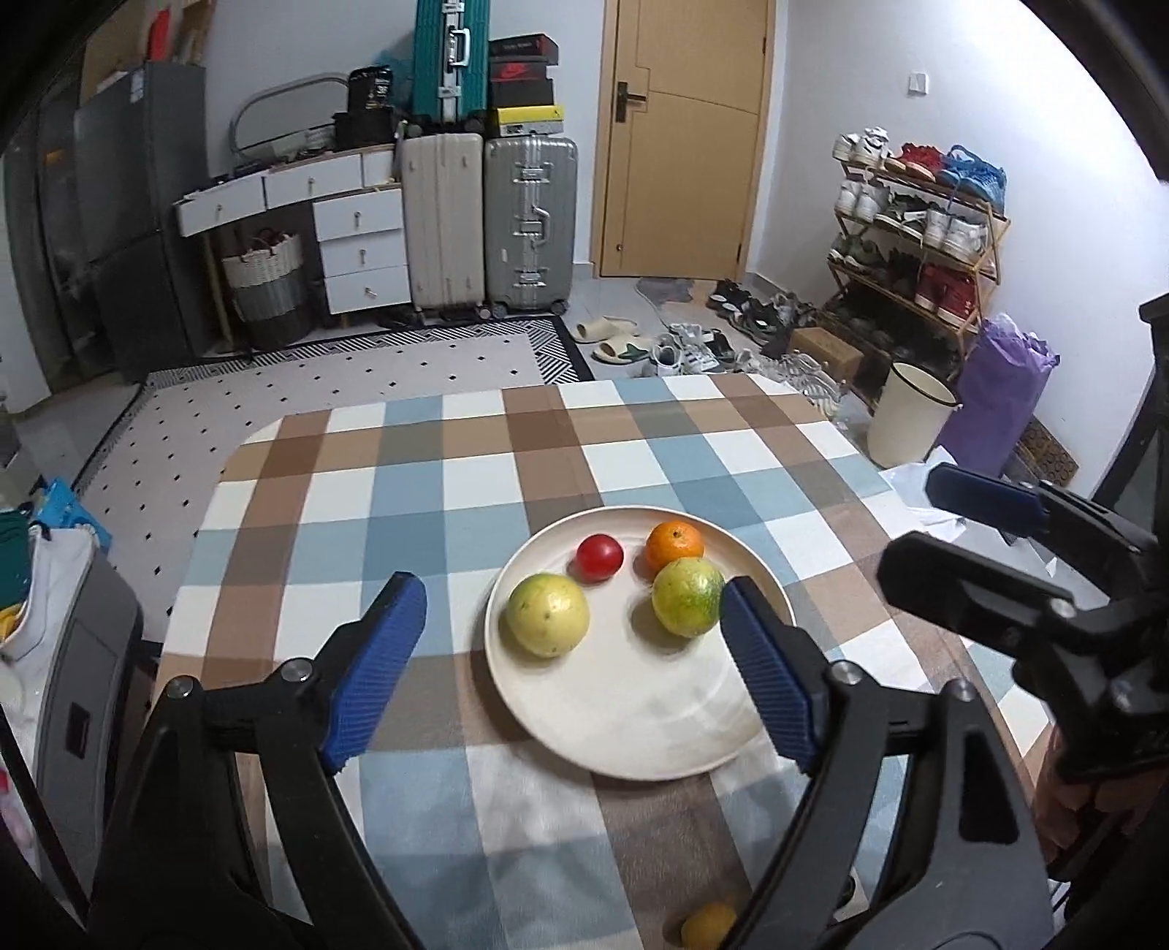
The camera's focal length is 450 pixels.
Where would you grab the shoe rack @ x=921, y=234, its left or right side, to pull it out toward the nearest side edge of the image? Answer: right
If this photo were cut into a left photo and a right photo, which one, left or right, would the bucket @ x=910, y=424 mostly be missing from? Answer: left
